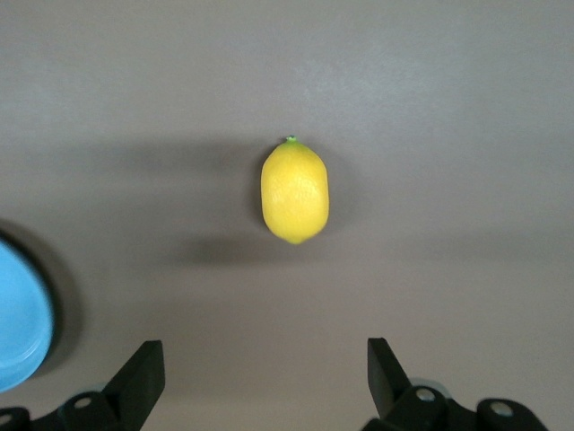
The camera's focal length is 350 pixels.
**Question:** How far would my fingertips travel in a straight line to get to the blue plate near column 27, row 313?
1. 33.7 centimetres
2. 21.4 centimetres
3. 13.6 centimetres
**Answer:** 1

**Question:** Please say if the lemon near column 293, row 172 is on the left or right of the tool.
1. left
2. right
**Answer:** 2

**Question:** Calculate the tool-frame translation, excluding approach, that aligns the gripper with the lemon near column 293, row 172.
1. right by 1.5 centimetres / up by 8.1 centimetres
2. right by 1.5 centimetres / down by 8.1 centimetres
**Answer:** 1

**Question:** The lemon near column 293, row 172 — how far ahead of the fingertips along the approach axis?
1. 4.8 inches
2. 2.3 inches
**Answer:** 1

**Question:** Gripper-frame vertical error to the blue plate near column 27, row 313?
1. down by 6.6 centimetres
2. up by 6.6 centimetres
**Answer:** 1

